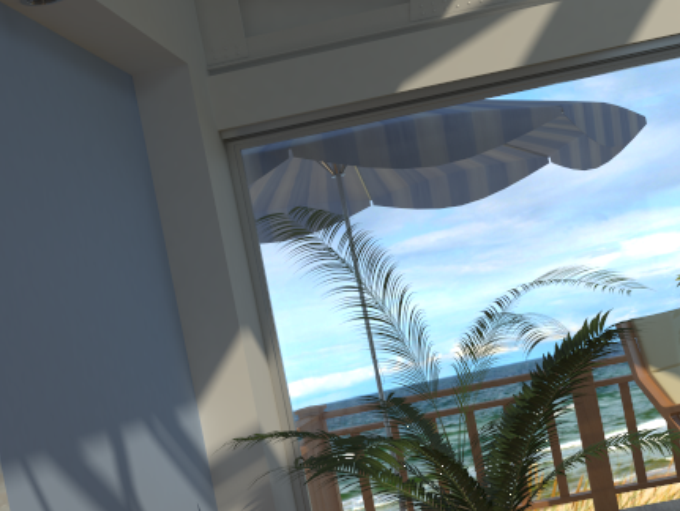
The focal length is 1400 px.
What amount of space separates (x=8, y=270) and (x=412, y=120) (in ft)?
7.31

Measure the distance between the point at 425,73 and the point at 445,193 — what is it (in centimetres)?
45

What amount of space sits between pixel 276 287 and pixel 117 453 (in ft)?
4.98

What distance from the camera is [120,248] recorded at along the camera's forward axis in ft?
14.2

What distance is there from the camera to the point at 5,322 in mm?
3241

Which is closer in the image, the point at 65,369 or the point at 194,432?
the point at 65,369

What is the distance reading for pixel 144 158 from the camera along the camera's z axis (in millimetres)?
4853

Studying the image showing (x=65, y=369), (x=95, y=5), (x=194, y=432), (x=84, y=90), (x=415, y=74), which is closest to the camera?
(x=65, y=369)

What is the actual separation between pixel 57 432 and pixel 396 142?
86.2 inches

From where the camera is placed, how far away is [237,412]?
15.9 feet

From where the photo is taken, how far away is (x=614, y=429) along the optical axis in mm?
5103

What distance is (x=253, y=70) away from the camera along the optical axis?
5.18 meters

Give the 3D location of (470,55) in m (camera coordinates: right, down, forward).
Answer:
(0.47, -0.72, 5.08)

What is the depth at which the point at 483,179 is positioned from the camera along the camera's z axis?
5188 millimetres

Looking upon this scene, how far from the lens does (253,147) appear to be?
17.4 feet

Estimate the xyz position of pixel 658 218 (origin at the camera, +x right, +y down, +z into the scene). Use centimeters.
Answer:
(117, -14, 510)

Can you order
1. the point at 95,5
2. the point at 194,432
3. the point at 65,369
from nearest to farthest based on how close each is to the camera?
the point at 65,369 < the point at 95,5 < the point at 194,432

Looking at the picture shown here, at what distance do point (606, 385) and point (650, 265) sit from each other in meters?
0.47

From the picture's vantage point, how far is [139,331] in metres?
4.34

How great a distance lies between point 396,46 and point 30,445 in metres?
2.41

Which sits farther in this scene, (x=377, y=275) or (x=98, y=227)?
(x=377, y=275)

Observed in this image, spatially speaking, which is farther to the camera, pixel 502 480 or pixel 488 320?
pixel 488 320

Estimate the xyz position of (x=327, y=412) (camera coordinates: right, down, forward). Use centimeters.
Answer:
(-5, 59, 524)
